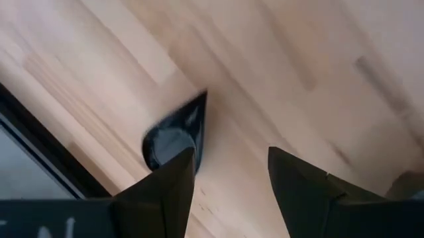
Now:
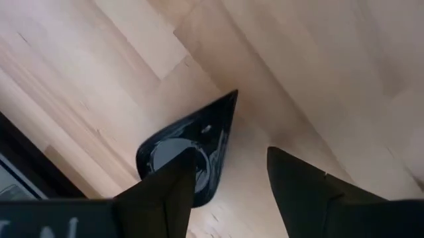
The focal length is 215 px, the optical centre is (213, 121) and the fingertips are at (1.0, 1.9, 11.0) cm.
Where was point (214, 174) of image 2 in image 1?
[198, 152]
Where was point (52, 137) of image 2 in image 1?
[76, 136]
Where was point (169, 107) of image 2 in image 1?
[165, 105]
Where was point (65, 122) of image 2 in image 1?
[86, 122]
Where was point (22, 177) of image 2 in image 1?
[58, 172]
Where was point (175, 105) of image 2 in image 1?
[168, 103]
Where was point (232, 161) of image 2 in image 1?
[209, 141]
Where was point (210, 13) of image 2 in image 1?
[191, 41]
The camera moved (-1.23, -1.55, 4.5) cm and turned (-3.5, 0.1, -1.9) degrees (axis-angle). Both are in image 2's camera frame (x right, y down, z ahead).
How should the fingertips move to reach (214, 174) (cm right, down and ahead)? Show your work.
In image 1: (198, 152)
Lens distortion: small
With the camera's turn undone = (198, 152) rotated by (3.5, -0.1, 1.9) degrees = (197, 138)
Disparity in y = 138 - 174 = -36 px
Pixels from centre = 138 - 121 = 17 px
Depth = (focal length * move down - pixels from centre * move ahead) / disparity = (215 * (-1.55) - 17 * 4.5) / (-36) = (-333.25 - 76.5) / (-36) = -409.75 / (-36) = 11.4 cm
Right of the camera = (x - centre x) * depth / focal length = (214 - 213) * 11.4 / 215 = 0.1 cm
Down from the camera = (y - centre y) * depth / focal length = (174 - 121) * 11.4 / 215 = 2.8 cm
Offset = (right, down, depth) - fingertips = (0.1, 2.8, 11.4) - (1.0, 1.9, 11.0) = (-0.9, 0.9, 0.4) cm
If I closed now, would that point be between the fingertips? maybe
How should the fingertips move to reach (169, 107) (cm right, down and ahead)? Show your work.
In image 1: (165, 105)
Lens distortion: small
With the camera's turn undone = (165, 105) rotated by (3.5, -0.1, 1.9) degrees = (165, 90)
Disparity in y = 90 - 107 = -17 px
Pixels from centre = 90 - 121 = -31 px
Depth = (focal length * move down - pixels from centre * move ahead) / disparity = (215 * (-1.55) - (-31) * 4.5) / (-17) = (-333.25 - (-139.5)) / (-17) = -193.75 / (-17) = 11.4 cm
Right of the camera = (x - centre x) * depth / focal length = (169 - 213) * 11.4 / 215 = -2.3 cm
Down from the camera = (y - centre y) * depth / focal length = (107 - 121) * 11.4 / 215 = -0.7 cm
Offset = (right, down, depth) - fingertips = (-2.3, -0.7, 11.4) - (1.0, 1.9, 11.0) = (-3.3, -2.6, 0.4) cm
If I closed now, would that point be between the fingertips? no
